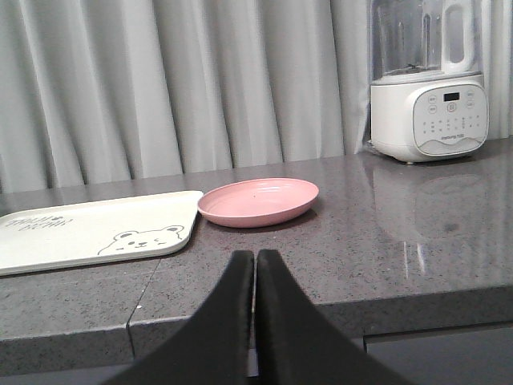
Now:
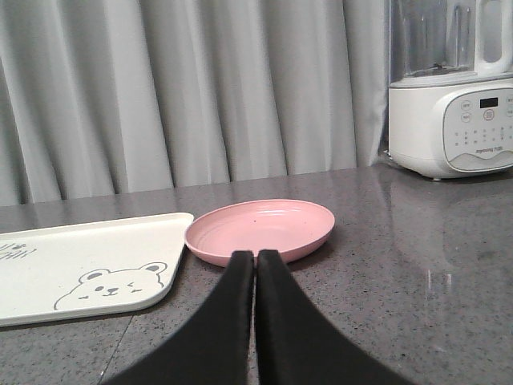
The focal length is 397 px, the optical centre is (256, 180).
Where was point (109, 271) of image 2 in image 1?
[137, 232]
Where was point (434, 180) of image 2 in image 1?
[408, 163]
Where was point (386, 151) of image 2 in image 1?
[370, 141]
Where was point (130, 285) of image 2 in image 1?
[155, 240]
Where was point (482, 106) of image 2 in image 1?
[445, 99]
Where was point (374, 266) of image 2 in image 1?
[348, 224]
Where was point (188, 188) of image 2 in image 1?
[196, 173]
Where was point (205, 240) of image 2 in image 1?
[214, 208]
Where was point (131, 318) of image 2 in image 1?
[159, 260]
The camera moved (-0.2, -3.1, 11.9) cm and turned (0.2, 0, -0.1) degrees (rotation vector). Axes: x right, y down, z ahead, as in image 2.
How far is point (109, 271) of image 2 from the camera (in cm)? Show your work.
Match in image 1: (137, 232)
Lens distortion: small
Corrected for the turn = (137, 232) rotated by (-0.2, 0, 0.1) degrees = (137, 233)
Shift in y = 233 - 271 = -38 px
Pixels from centre = 233 - 180 = 53 px
Depth = (focal length · move down - pixels from centre · move ahead) / shift = (397 · (-3.1) - 53 · 11.9) / (-38) = (-1230.7 - 630.7) / (-38) = -1861.4 / (-38) = 49.0 cm
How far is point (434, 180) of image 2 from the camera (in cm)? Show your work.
Match in image 1: (408, 163)
Lens distortion: small
Corrected for the turn = (408, 163) rotated by (-0.2, 0, 0.1) degrees = (408, 165)
Shift in x = 408 - 434 = -26 px
Pixels from centre = 408 - 256 = 152 px
Depth = (focal length · move right - pixels from centre · move ahead) / shift = (397 · (-0.2) - 152 · 11.9) / (-26) = (-79.4 - 1808.8) / (-26) = -1888.2 / (-26) = 72.6 cm
